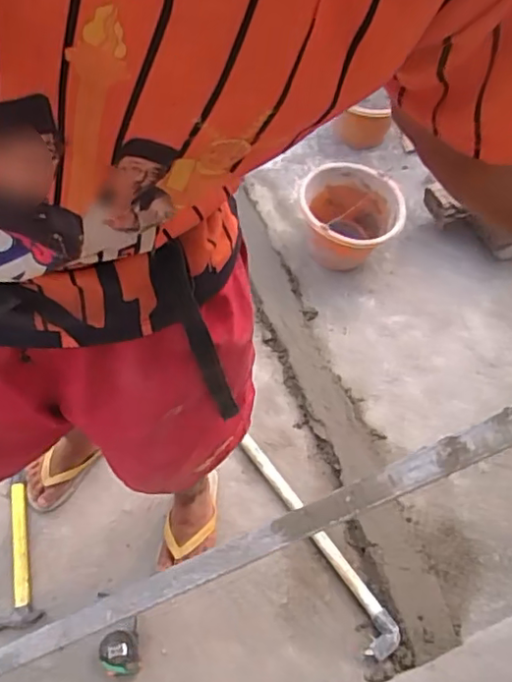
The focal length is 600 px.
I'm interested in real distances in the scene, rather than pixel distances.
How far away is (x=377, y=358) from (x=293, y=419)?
270mm

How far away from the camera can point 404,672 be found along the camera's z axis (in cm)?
108.7

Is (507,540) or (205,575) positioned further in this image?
(507,540)

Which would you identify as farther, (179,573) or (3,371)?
(179,573)

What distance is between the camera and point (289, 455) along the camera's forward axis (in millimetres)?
1326

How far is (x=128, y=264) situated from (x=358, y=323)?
1.093m

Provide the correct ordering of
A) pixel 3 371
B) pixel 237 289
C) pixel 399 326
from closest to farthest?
pixel 3 371 → pixel 237 289 → pixel 399 326

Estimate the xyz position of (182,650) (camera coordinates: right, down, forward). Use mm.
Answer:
(-141, 590, 1125)

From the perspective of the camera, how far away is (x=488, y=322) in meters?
1.536

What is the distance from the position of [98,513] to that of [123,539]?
0.262ft

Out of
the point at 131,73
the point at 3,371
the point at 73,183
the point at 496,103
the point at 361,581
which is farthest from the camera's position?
the point at 361,581

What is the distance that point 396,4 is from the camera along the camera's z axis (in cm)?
24.6

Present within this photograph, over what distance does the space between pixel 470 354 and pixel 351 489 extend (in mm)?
912

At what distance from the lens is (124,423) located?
2.105 ft

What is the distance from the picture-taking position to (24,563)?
1.152 metres

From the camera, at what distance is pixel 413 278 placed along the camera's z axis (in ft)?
5.283

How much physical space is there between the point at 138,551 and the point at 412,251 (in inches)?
41.07

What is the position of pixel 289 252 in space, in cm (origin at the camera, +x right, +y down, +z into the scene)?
(8.8, -23.4, 160.3)

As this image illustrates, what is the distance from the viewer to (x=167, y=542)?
1.169 m

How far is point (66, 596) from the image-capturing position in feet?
3.734

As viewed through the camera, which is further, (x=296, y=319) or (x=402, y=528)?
(x=296, y=319)

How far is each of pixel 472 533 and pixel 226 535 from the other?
0.516 metres

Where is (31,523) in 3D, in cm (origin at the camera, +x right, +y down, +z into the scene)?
(-45.9, 37.4, 120.8)
